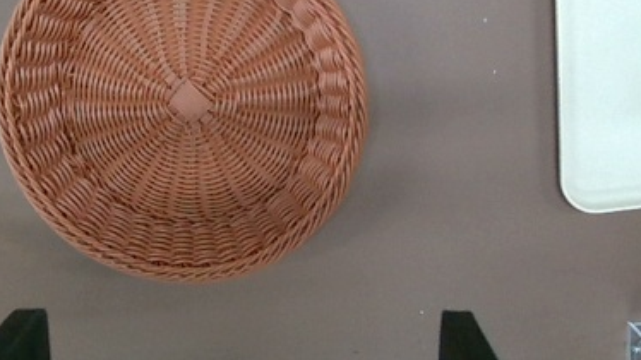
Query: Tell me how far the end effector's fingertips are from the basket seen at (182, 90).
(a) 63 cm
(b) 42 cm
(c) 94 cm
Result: b
